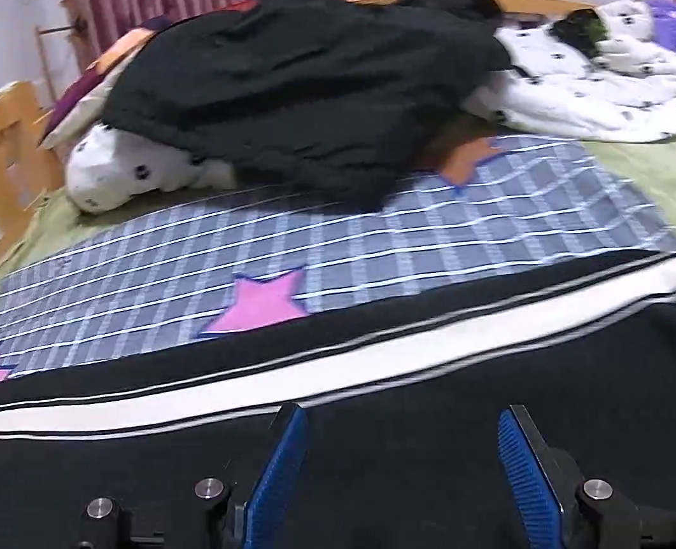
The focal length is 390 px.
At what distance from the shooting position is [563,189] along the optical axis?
1.277ft

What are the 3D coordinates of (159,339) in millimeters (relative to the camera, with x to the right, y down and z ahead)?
(-177, 59, 353)

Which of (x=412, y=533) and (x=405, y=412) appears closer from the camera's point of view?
(x=412, y=533)

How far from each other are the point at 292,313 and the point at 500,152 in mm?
337

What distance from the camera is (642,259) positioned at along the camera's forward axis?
238mm

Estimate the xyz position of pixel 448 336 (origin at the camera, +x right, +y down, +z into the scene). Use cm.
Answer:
(7.4, 4.2, 25.6)

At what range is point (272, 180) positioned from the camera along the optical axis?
54.5 cm

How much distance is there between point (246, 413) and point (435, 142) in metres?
0.443

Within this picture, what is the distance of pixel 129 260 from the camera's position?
1.613ft

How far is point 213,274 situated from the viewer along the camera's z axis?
16.40 inches

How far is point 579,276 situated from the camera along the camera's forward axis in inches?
9.92

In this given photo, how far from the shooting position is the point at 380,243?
0.387 m

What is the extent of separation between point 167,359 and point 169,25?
653 millimetres

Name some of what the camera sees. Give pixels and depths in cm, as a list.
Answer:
- grey checked bedspread [396,236]: 39.2 cm

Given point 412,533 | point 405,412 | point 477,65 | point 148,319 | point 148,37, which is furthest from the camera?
point 148,37

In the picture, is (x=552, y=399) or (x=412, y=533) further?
(x=552, y=399)

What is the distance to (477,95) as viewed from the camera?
1.884 feet

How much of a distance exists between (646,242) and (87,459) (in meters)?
0.549
